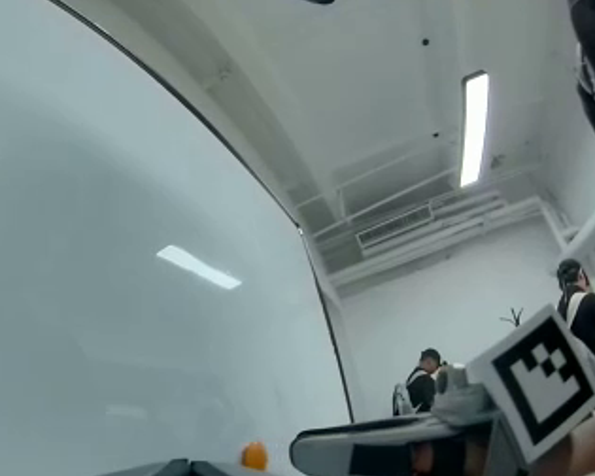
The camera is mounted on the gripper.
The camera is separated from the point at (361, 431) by 0.164 m.
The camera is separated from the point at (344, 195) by 3.665 m.
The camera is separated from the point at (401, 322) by 3.763 m.
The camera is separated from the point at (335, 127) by 2.893 m.
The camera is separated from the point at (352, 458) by 0.146 m.
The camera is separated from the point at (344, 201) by 3.747 m.
